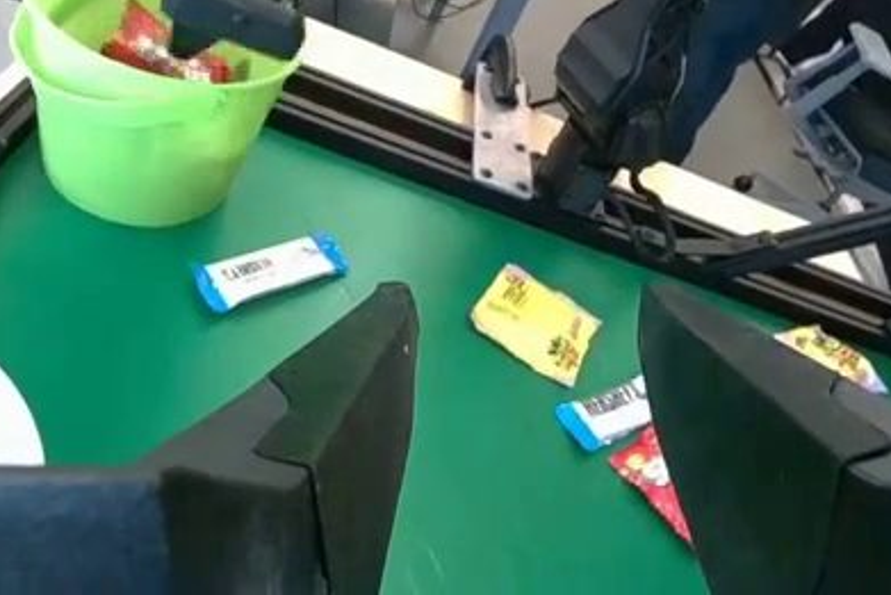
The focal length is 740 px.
Question: Tell me if the yellow packet located at x=527, y=318 would slide into a 100 millimeters opening without touching the sides. Reply YES or NO.
Answer: YES.

Question: What's the distance to the red packet located at x=639, y=466 from the camera position? Give it in mm.
Answer: 433 millimeters.

